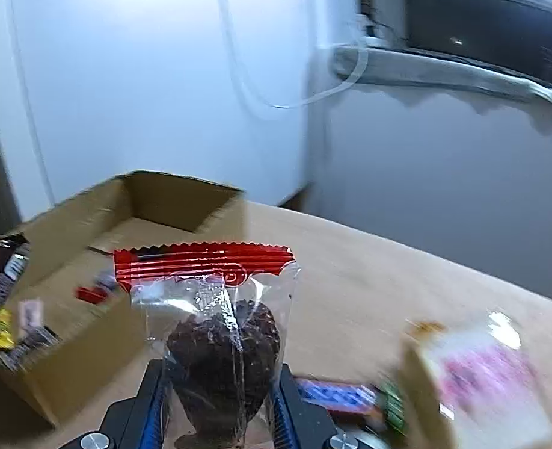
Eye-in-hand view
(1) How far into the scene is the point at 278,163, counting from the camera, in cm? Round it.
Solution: I'd estimate 74 centimeters.
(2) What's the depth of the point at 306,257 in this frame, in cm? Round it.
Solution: Close to 36 centimeters.
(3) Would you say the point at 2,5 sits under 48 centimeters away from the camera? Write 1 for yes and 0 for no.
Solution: 1
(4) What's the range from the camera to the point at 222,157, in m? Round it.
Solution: That's 0.58 meters.
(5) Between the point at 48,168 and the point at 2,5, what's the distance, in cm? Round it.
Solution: Best guess: 18 centimeters.
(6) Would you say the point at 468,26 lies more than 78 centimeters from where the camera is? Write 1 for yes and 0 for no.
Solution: 1
